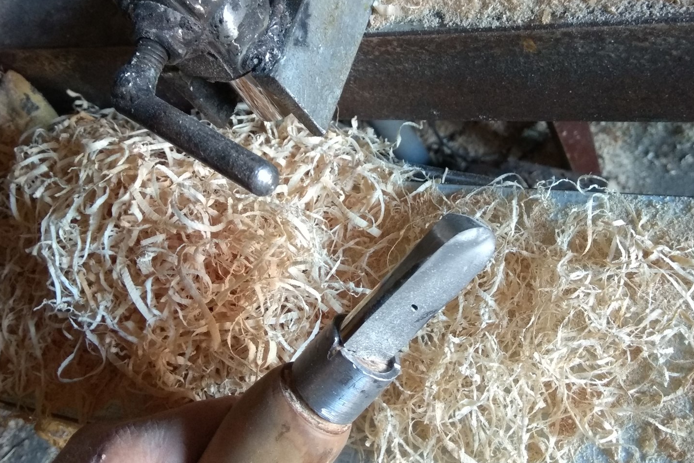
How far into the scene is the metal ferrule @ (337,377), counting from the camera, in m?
Looks like 0.352 m.
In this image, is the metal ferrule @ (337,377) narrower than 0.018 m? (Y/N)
N.
